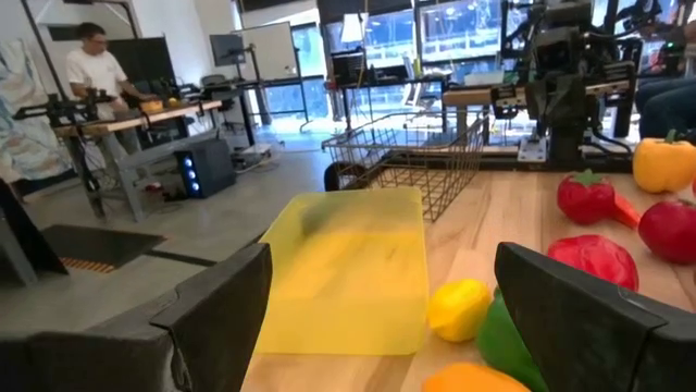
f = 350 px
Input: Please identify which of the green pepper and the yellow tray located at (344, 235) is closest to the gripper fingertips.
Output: The green pepper.
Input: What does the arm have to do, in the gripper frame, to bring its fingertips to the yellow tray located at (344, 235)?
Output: Left 2.2 cm, down 17.7 cm and forward 38.7 cm.
